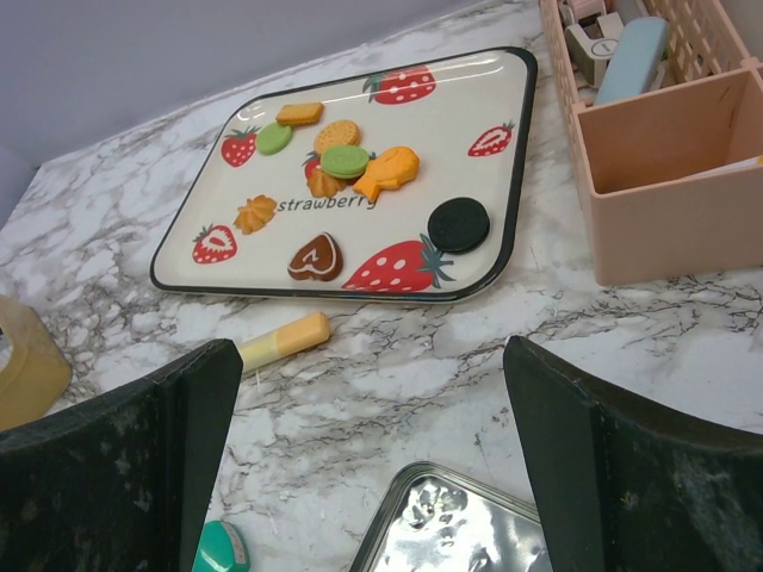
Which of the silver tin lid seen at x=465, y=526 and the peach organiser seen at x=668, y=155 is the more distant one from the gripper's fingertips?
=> the peach organiser
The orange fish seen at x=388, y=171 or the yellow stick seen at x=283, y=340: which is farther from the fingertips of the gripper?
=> the orange fish
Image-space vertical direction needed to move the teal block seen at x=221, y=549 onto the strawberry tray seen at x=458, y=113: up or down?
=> up
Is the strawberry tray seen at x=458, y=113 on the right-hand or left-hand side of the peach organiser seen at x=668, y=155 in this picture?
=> left
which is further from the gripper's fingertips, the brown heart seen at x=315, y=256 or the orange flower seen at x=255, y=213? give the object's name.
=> the orange flower
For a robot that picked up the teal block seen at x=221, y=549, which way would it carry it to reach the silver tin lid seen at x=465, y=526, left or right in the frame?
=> right
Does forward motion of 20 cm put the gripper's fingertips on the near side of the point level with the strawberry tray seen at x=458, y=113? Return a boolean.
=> true
